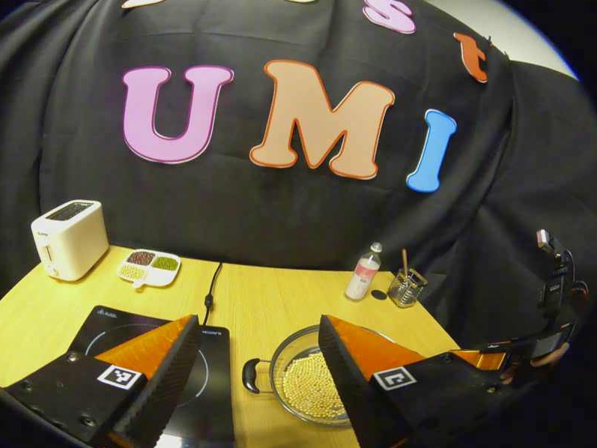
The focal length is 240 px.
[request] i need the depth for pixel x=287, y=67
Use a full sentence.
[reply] Pixel x=287, y=67 lies at roughly 442 millimeters from the camera.
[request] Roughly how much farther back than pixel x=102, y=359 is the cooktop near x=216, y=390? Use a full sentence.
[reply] Along the optical axis, the cooktop near x=216, y=390 lies beyond pixel x=102, y=359 by 177 millimeters.
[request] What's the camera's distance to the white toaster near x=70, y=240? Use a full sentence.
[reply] The range from the camera to the white toaster near x=70, y=240 is 320 millimeters.
